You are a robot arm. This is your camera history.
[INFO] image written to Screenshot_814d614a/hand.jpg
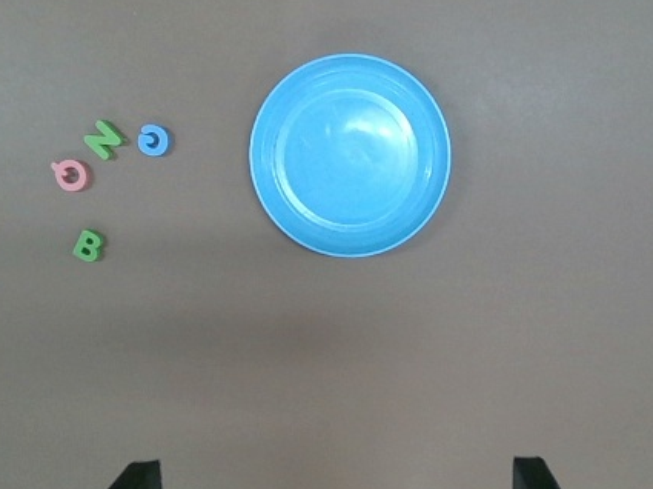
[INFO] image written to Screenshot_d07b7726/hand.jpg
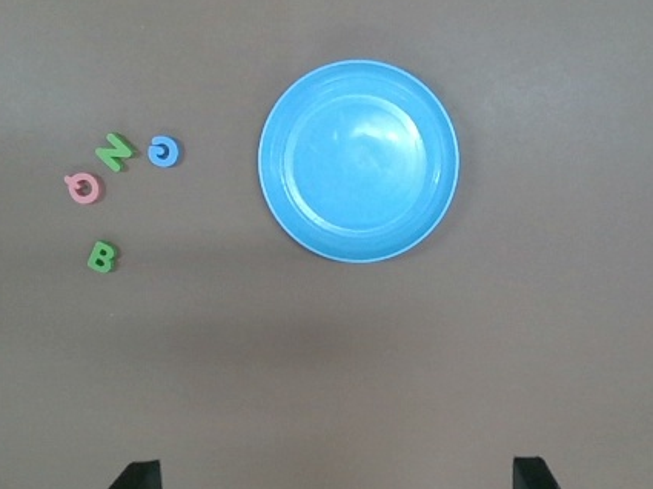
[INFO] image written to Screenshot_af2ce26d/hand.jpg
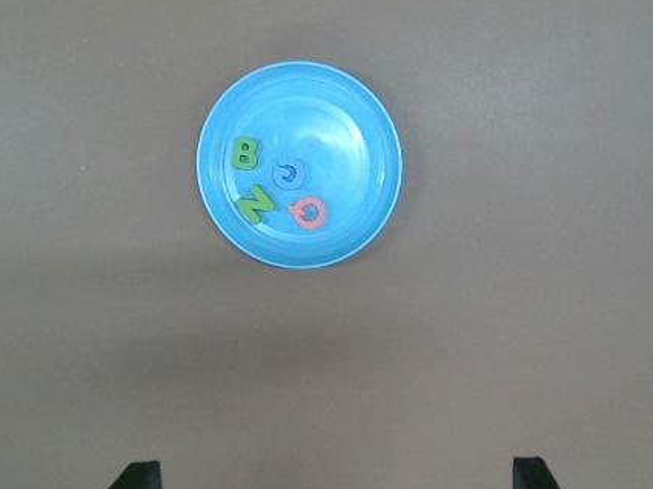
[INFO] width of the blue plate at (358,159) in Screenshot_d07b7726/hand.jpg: 20.2 cm.
